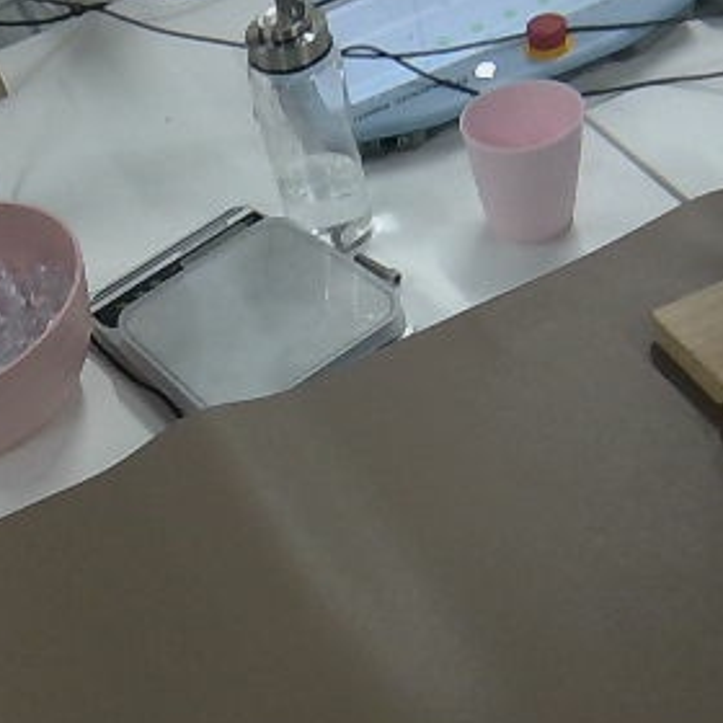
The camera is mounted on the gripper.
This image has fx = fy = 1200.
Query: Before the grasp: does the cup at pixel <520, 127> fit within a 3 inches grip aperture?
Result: Yes.
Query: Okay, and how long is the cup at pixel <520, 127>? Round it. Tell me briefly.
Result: around 4 inches
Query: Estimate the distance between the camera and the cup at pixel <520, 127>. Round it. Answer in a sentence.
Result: It's 30 inches away.
